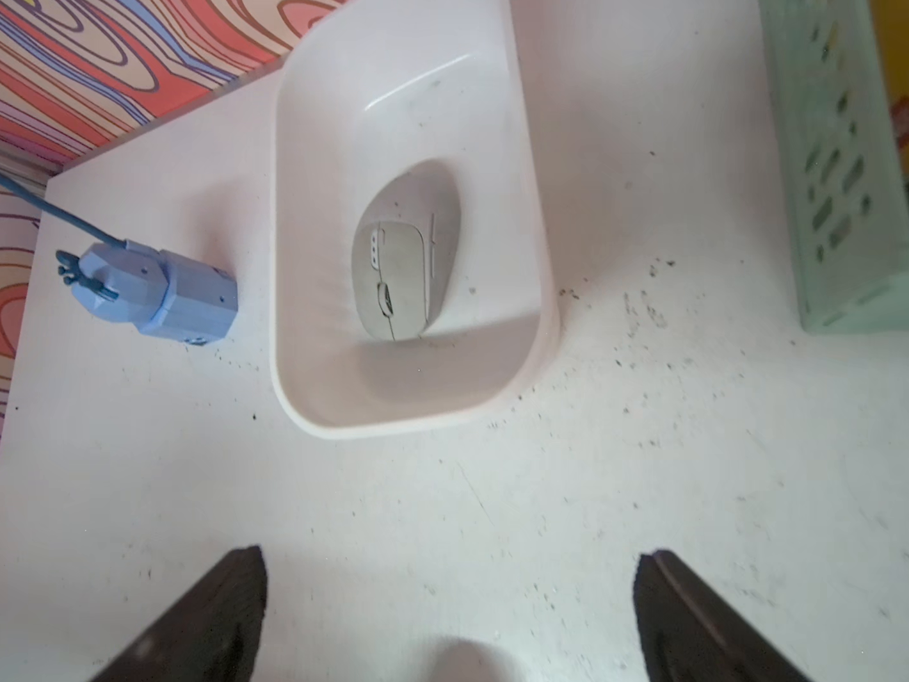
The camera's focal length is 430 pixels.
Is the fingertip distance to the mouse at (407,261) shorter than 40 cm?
yes
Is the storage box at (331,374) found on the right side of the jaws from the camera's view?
no
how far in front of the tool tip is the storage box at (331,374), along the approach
around 17 cm
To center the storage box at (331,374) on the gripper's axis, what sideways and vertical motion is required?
8 cm left / 6 cm down
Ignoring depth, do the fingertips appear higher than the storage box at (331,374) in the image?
no
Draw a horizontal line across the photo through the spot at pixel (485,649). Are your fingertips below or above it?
above
